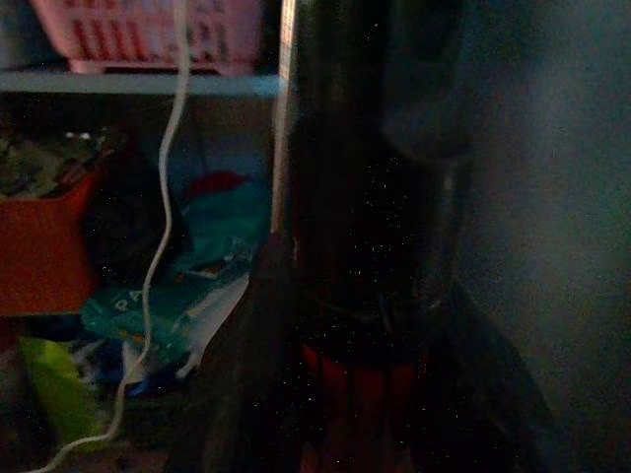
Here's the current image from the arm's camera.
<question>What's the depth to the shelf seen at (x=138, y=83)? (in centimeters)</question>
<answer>I'd say 48.9 cm.</answer>
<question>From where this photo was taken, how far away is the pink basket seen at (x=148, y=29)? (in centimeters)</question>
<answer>Depth: 46.1 cm.</answer>
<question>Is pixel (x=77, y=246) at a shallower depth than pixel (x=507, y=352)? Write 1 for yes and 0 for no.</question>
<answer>0</answer>
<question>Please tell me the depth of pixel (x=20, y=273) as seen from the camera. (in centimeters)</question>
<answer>It's about 58.8 cm away.</answer>
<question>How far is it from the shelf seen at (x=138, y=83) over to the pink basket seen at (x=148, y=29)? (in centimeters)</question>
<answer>They're about 6.4 cm apart.</answer>
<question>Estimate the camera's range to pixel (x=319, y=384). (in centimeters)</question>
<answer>I'd say 6.3 cm.</answer>
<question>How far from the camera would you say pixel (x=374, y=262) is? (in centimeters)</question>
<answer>Pixel (x=374, y=262) sits about 5.4 cm away.</answer>
